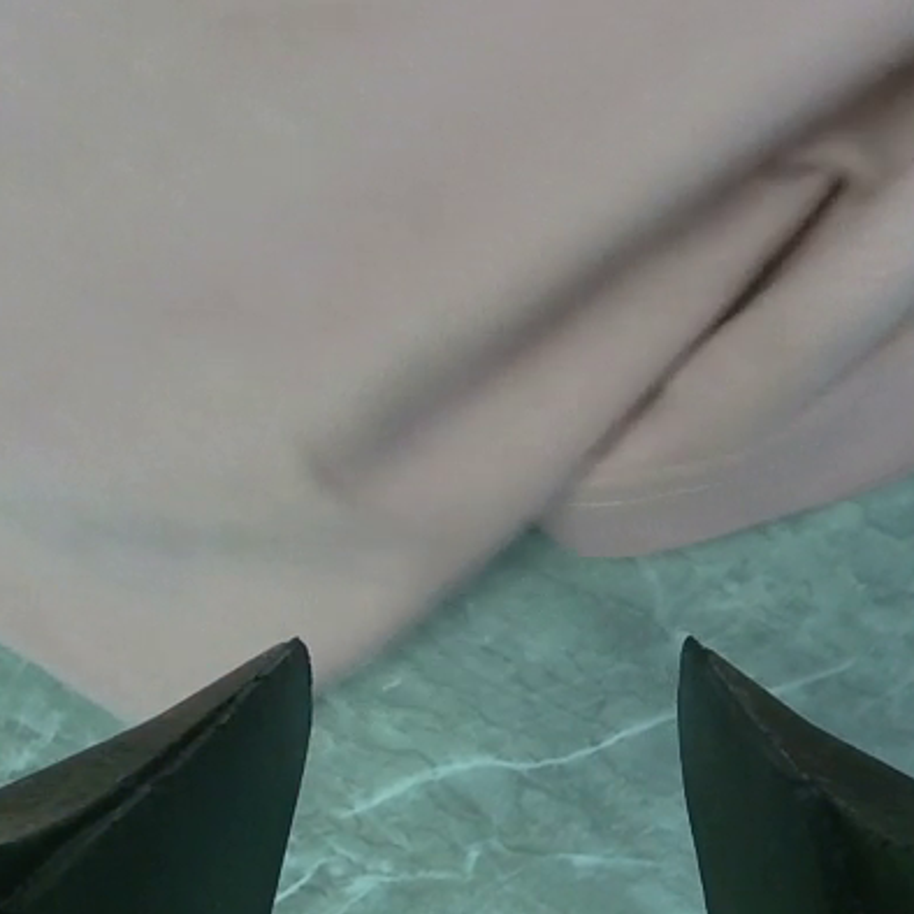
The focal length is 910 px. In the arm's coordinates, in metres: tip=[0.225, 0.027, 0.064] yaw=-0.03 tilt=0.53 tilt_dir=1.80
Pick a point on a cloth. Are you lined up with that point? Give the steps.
Cloth: pixel (196, 325)
Where the gripper would land: (538, 546)
Gap right in the picture ≈ -0.074 m
Gap up in the picture ≈ 0.047 m
Picture right, in the arm's axes = (cos(yaw), sin(yaw)) = (cos(-0.03), sin(-0.03)) = (1.000, -0.030)
Picture up, in the arm's axes = (-sin(yaw), cos(yaw)) = (0.030, 1.000)
Move = gap right · picture right + gap up · picture up = -0.074 · (1.000, -0.030) + 0.047 · (0.030, 1.000) = (-0.073, 0.049) m
Target = tip + move = (0.225, 0.027) + (-0.073, 0.049) = (0.152, 0.076) m
Length of the move = √((-0.073)² + 0.049²) = 0.088 m
Lined up (within 0.02 m)? 0.088 ≥ 0.02, so no
